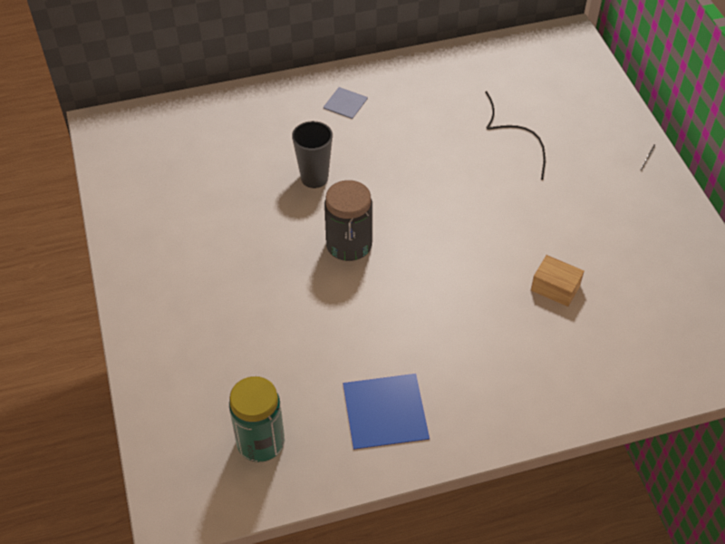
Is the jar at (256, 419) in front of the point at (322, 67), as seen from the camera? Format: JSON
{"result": true}
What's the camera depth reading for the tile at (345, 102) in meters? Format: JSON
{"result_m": 1.85}
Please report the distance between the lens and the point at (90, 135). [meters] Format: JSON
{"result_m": 1.80}
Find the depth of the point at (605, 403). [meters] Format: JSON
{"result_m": 1.47}
